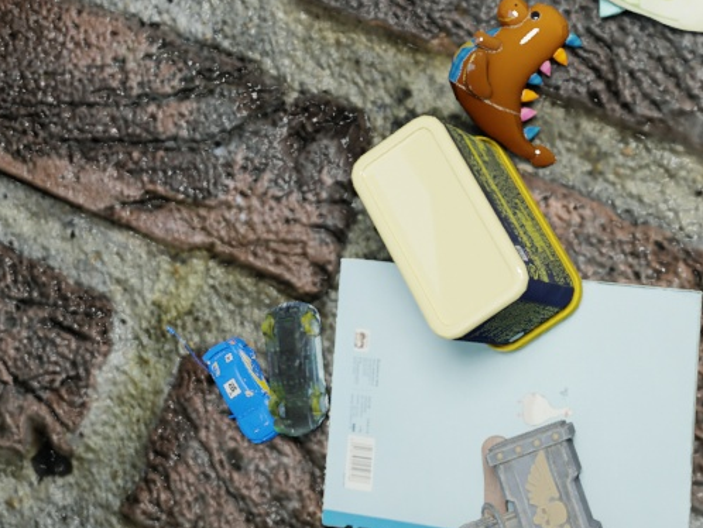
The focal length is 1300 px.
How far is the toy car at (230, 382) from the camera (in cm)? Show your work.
Edge pixels: (171, 326), (258, 443)
Actual size: about 9.9 cm
Size in pixels = sqrt((258 - 171)^2 + (443 - 326)^2) = 146 px
Depth = focal length * actual size / size in pixels = 1300 * 9.9 / 146 = 88.2 cm
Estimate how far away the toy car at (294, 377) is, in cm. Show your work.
Edge pixels: (289, 301), (302, 436)
Actual size: about 9.3 cm
Size in pixels = sqrt((302 - 289)^2 + (436 - 301)^2) = 136 px
Depth = focal length * actual size / size in pixels = 1300 * 9.3 / 136 = 88.9 cm
